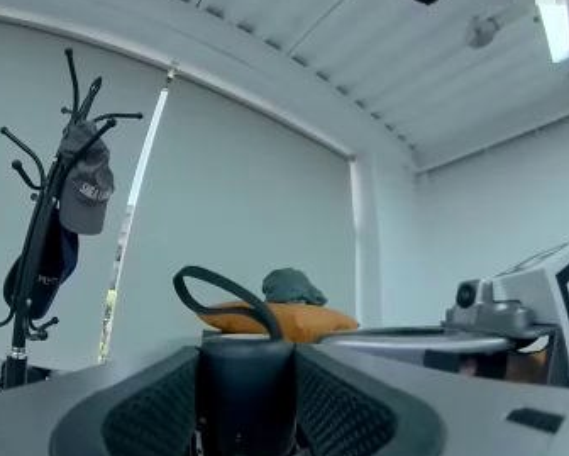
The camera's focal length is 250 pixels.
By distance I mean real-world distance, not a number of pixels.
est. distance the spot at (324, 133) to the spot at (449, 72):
118.7 cm
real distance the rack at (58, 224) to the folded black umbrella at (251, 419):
66.1 cm
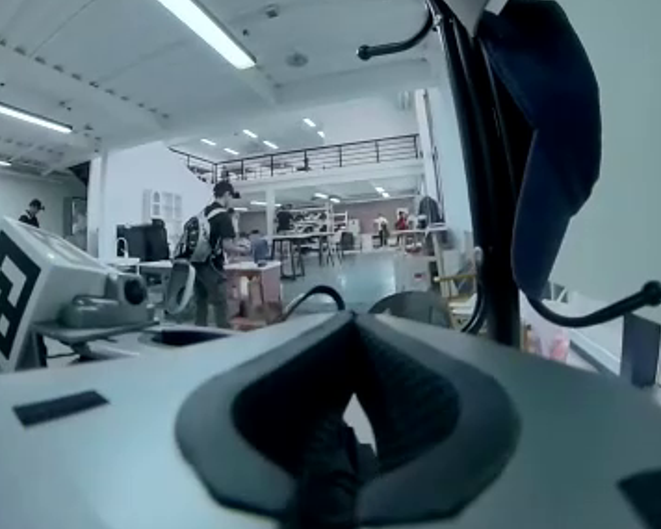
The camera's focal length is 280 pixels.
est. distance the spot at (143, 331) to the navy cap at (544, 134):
30.1 cm
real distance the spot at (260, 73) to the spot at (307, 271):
248.5 cm
